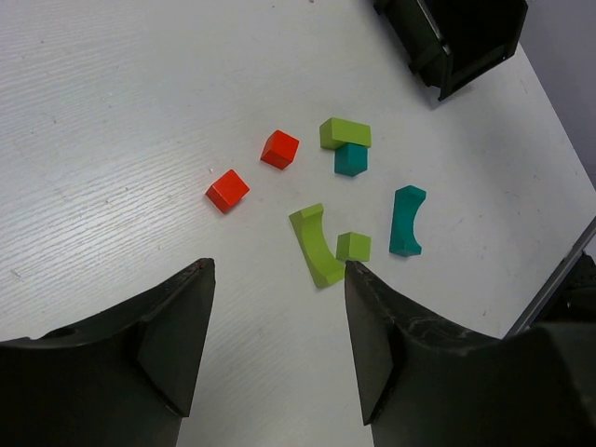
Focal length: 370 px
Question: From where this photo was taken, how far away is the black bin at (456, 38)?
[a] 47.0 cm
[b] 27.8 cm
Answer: a

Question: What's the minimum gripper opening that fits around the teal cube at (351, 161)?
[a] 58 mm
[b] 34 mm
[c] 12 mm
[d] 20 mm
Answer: b

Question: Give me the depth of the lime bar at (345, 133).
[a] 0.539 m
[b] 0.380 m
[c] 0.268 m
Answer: b

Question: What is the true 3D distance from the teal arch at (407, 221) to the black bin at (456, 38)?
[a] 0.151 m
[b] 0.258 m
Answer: b

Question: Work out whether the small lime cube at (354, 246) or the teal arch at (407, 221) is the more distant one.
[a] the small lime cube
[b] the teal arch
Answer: b

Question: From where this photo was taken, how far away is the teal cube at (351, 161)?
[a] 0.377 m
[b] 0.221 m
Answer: a

